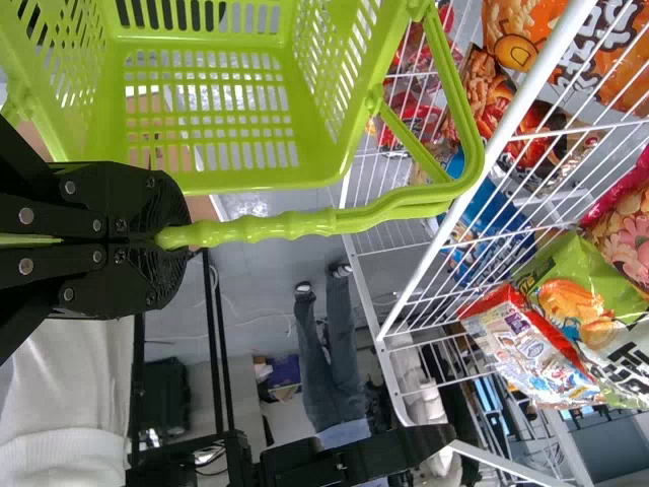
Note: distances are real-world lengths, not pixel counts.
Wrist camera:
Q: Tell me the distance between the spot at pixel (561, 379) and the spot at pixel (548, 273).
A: 20.1 cm
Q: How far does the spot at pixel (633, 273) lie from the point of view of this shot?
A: 39.1 cm
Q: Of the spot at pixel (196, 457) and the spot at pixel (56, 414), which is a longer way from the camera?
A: The spot at pixel (56, 414)
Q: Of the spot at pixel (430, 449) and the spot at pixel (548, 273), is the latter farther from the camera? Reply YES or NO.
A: YES
